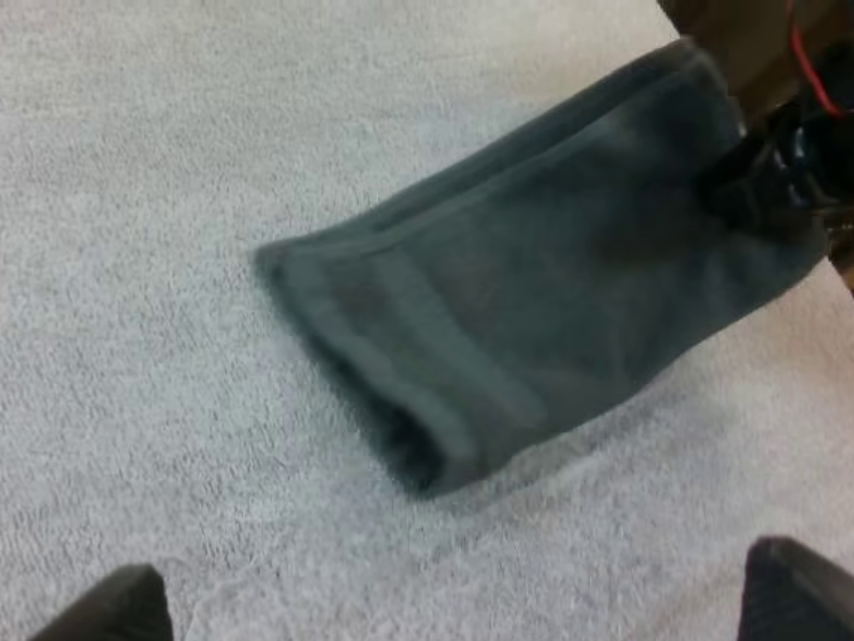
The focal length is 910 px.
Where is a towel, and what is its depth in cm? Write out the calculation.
Position in the image: (509, 296)
Endpoints: (485, 148), (622, 402)
Apparent size = √((622 − 485)² + (402 − 148)²) = 289 px
True size ≈ 14.9 cm
Distance from the camera = focal length × true size / apparent size = 910 × 14.9 / 289 = 46.9 cm
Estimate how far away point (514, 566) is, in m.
0.416
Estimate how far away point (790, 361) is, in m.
0.567
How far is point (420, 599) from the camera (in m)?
0.390
